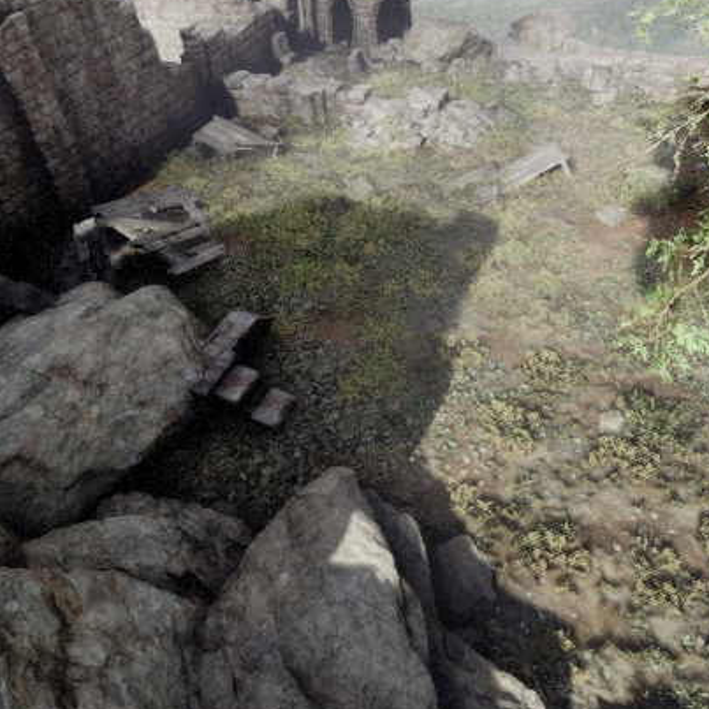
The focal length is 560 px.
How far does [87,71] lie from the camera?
673 inches

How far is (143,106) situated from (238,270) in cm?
965

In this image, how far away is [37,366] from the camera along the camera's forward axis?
11.2 metres

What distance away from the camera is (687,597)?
30.0ft

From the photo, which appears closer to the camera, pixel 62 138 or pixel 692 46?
pixel 62 138

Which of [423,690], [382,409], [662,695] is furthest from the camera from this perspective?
[382,409]

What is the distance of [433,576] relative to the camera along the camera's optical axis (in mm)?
9218

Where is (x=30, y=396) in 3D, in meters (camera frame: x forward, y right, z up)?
(10.92, -6.63, -0.86)

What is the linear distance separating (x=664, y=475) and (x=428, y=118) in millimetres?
14486

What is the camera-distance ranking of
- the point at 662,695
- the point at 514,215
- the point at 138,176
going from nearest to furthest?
the point at 662,695, the point at 514,215, the point at 138,176

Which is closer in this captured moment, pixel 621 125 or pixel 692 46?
pixel 621 125

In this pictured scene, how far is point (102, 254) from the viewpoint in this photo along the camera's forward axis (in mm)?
16008

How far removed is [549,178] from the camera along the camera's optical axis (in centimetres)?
1724

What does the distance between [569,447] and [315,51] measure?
27.0 metres

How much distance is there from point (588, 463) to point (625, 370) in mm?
2559

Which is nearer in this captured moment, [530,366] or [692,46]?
[530,366]

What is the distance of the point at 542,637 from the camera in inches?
352

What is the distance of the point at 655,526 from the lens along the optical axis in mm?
9937

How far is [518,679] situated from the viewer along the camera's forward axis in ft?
26.1

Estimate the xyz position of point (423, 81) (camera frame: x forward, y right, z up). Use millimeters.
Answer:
(24056, 2969, 12044)

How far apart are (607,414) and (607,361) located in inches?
61.6

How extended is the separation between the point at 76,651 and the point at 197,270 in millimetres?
11066

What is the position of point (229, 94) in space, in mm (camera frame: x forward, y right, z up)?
(23231, -5537, 11561)
